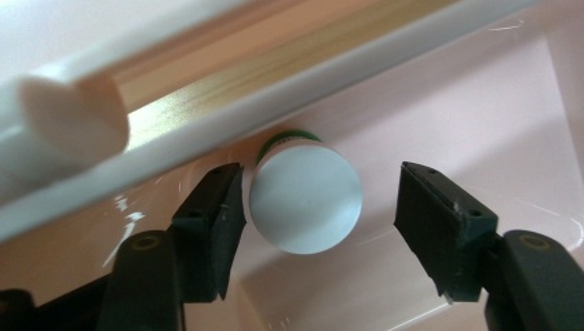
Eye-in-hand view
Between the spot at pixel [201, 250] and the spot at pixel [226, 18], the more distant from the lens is the spot at pixel [226, 18].
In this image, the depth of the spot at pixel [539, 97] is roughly 16 centimetres.
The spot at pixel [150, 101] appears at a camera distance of 14 centimetres.
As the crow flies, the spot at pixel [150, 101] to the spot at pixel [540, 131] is 21 centimetres.
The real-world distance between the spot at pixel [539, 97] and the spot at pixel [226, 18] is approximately 17 centimetres.
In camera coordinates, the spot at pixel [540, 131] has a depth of 17 centimetres.
